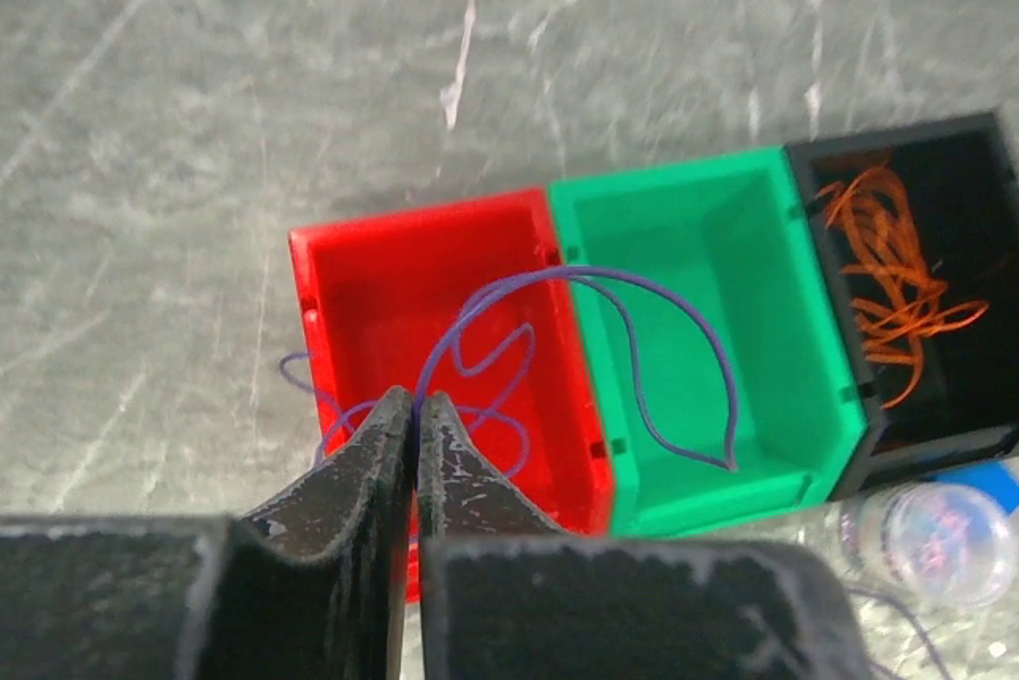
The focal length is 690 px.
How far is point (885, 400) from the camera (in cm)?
39.0
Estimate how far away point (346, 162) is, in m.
0.395
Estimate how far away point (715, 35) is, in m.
0.428
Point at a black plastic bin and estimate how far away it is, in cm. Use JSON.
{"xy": [965, 417], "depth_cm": 38.1}
